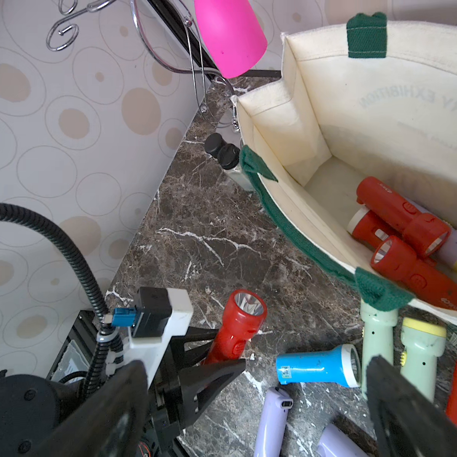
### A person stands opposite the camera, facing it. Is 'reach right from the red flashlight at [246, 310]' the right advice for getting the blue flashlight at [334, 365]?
no

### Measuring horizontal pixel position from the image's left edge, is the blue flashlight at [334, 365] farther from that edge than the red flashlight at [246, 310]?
yes

